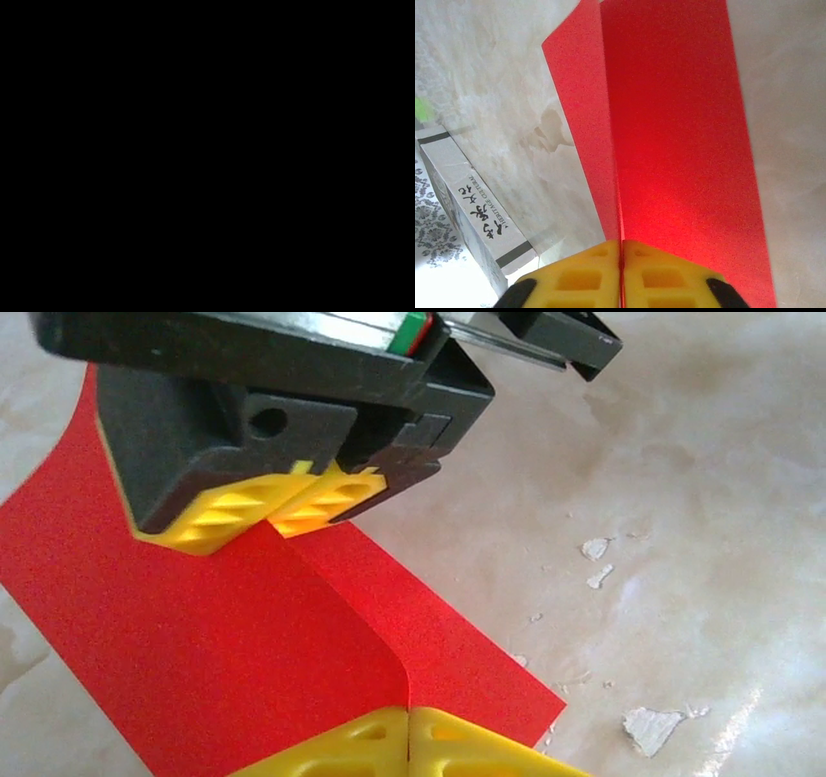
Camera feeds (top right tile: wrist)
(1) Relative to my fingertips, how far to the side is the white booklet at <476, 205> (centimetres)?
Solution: left: 18.4 centimetres
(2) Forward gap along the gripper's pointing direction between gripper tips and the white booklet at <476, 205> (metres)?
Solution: 0.193 metres
